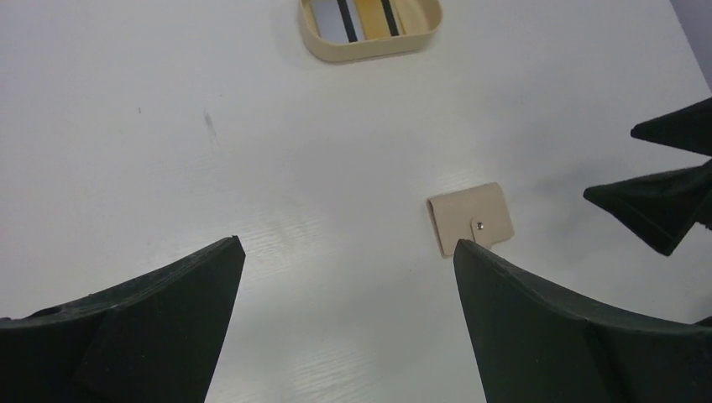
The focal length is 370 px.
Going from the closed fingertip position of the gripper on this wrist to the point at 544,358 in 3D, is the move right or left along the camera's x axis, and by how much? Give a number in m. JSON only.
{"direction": "right", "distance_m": 0.043}

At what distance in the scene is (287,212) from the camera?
0.427 meters

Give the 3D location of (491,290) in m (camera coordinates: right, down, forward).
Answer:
(0.039, 0.025, 0.108)

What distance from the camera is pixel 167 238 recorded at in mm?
391

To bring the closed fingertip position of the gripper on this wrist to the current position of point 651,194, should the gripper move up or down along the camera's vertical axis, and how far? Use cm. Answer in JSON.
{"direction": "up", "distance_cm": 2.5}

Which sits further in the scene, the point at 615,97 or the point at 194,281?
the point at 615,97

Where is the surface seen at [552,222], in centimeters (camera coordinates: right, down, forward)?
(26.9, 2.3, 51.0)

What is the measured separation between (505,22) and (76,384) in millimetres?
657

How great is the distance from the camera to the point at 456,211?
0.476 metres

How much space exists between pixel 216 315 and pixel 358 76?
421 millimetres

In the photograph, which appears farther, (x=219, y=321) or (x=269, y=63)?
(x=269, y=63)

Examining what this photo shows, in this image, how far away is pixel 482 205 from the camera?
487 millimetres

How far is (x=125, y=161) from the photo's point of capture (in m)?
0.397

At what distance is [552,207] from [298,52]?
1.342 ft

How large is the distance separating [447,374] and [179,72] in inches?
18.96

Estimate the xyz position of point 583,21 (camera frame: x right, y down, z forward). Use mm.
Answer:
(374, -311, 607)

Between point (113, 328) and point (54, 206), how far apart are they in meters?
0.402

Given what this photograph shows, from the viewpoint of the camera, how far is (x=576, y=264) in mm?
504

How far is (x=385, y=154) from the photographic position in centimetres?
47.1

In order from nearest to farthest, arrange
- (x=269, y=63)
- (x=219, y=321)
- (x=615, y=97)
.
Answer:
(x=219, y=321), (x=269, y=63), (x=615, y=97)

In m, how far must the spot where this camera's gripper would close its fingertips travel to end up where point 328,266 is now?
0.283

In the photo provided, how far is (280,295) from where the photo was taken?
0.406 m

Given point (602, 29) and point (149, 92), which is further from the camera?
point (602, 29)

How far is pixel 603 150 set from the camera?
0.559 meters

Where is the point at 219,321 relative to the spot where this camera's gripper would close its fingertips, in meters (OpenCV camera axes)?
(-0.044, 0.024, -0.024)

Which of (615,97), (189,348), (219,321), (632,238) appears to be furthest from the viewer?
(615,97)

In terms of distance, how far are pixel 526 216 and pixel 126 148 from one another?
50.5cm
